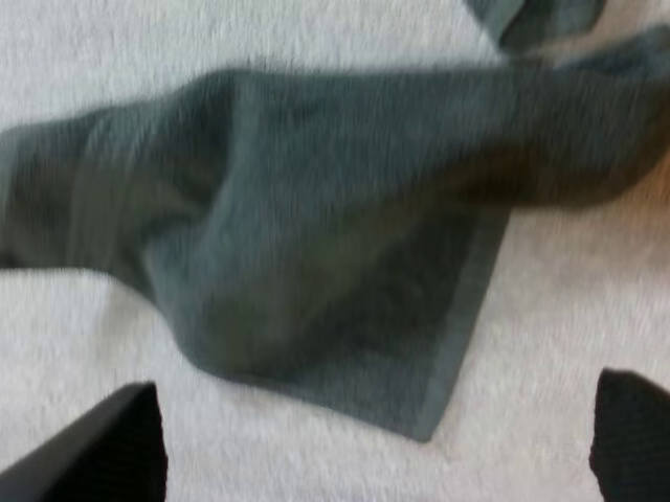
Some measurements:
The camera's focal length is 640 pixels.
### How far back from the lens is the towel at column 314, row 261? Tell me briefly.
In camera coordinates, the towel at column 314, row 261 has a depth of 31.0 cm.

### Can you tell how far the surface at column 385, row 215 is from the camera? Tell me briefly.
In camera coordinates, the surface at column 385, row 215 has a depth of 30.1 cm.

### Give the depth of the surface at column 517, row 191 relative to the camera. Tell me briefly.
The distance between the lens and the surface at column 517, row 191 is 29.9 cm.

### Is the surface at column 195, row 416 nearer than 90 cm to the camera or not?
Yes.

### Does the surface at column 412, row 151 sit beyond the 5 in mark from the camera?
Yes.

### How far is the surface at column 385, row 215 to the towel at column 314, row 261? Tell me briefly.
Straight-line distance, the surface at column 385, row 215 to the towel at column 314, row 261: 4.1 cm.

